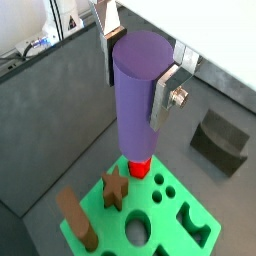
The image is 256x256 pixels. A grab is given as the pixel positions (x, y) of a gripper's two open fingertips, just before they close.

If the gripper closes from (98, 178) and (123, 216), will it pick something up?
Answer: Yes

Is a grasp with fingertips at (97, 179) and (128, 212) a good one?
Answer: Yes

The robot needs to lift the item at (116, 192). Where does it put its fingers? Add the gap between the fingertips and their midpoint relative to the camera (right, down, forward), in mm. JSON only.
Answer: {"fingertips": [[99, 195], [133, 188]], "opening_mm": 70, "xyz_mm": [-17, 96, 321]}

